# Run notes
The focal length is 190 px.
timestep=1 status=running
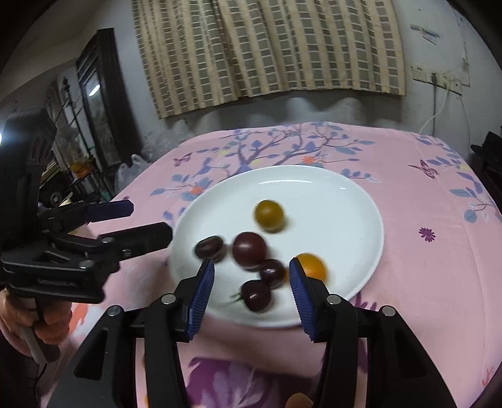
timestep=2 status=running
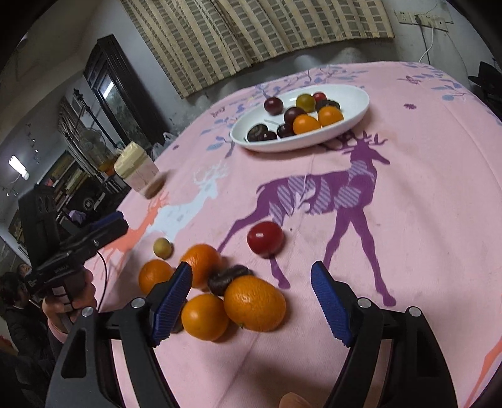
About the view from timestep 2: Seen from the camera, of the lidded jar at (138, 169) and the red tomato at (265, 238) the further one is the lidded jar.
